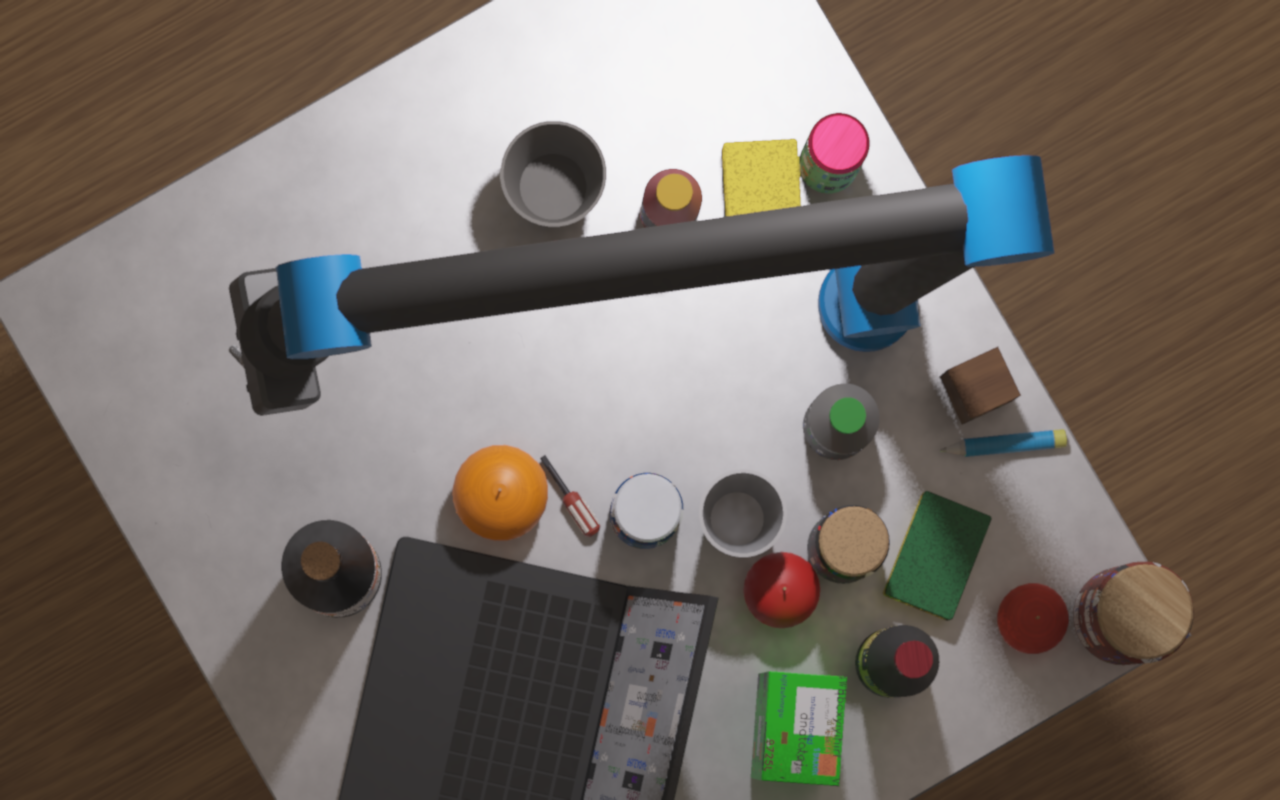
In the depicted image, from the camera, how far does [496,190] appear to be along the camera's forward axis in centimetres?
355.0

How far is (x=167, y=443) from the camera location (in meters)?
3.526

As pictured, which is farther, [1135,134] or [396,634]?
[1135,134]

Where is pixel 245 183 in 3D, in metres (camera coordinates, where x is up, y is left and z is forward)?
(0.189, 0.344, 3.545)

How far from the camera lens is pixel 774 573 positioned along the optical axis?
11.391 ft

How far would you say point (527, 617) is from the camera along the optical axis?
3509 millimetres

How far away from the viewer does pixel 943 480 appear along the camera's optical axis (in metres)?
3.540

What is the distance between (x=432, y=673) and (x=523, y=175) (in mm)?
441

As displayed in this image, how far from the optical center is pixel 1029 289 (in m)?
4.455

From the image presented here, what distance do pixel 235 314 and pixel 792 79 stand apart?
595 millimetres

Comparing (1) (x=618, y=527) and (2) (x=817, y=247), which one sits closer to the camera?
(2) (x=817, y=247)

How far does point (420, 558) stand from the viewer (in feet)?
11.520

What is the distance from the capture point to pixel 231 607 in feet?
11.535

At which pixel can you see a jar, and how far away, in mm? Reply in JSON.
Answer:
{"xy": [848, 544], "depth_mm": 3404}

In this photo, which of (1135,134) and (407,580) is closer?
(407,580)

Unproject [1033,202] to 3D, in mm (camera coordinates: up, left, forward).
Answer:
(143, -284, 2939)

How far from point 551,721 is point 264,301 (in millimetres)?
525

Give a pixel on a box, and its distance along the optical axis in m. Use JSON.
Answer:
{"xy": [798, 728], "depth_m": 3.349}

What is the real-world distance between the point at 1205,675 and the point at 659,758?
1.226 m
